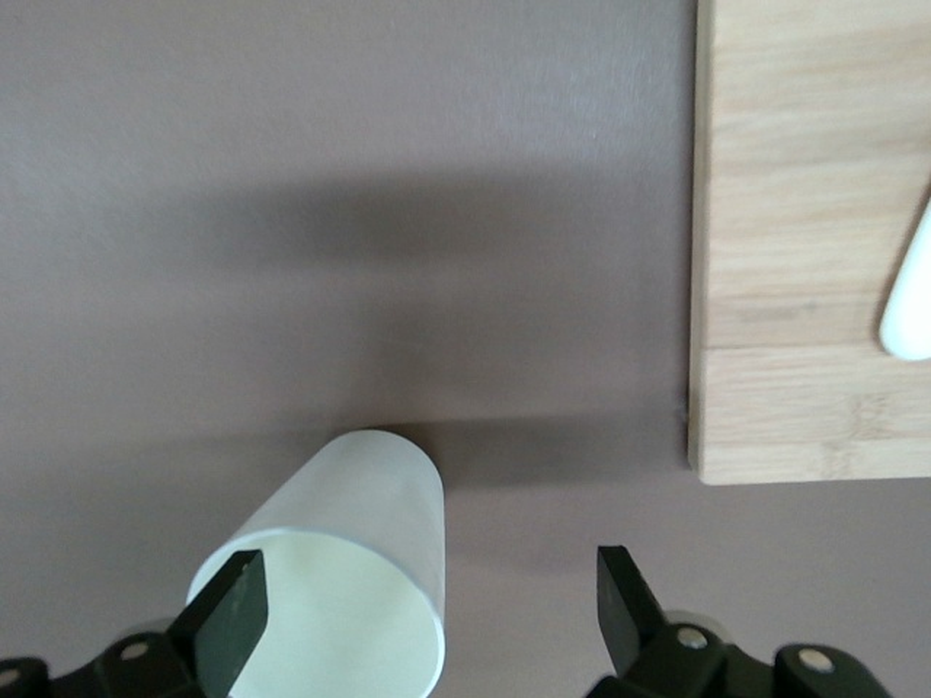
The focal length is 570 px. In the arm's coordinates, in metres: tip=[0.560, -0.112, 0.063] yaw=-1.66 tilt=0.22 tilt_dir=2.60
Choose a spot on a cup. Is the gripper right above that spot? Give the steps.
Cup: pixel (351, 538)
Spot straight below the gripper: (431, 556)
Offset right in the image ≈ -0.020 m
Offset up in the image ≈ 0.013 m
Image right, in the arm's axes = (cos(yaw), sin(yaw)) = (cos(-1.66), sin(-1.66)) = (-0.089, -0.996)
Image up, in the arm's axes = (-sin(yaw), cos(yaw)) = (0.996, -0.089)
Move = offset right · image right + offset up · image up = -0.020 · (-0.089, -0.996) + 0.013 · (0.996, -0.089) = (0.015, 0.019) m
New position = tip + move = (0.560, -0.112) + (0.015, 0.019) = (0.575, -0.093) m
Distance to move = √(0.015² + 0.019²) = 0.024 m
Lined up (within 0.02 m)? 0.024 ≥ 0.02, so no
